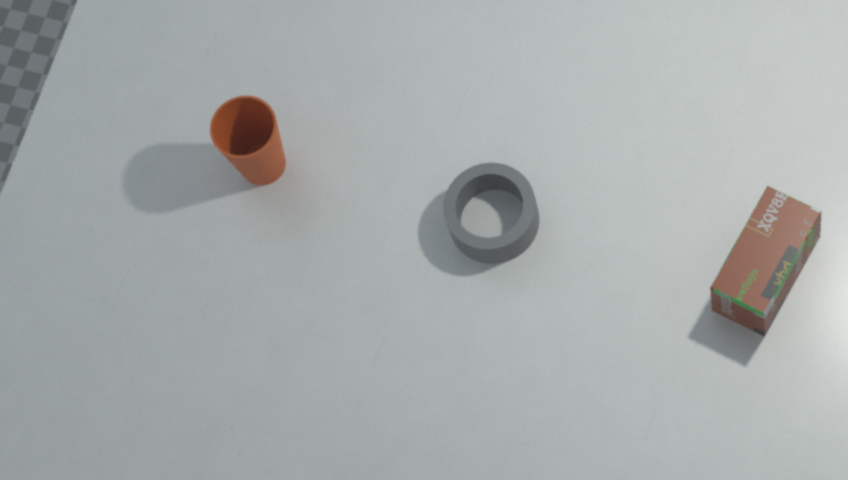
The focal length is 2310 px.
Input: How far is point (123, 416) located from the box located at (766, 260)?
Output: 0.74 metres
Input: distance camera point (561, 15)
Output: 2.70 metres
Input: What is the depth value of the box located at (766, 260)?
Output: 2.47 metres
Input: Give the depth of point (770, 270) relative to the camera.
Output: 2.47 metres
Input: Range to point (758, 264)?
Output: 2.47 metres
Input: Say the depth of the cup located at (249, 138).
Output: 2.67 metres
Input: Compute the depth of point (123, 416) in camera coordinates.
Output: 2.60 metres
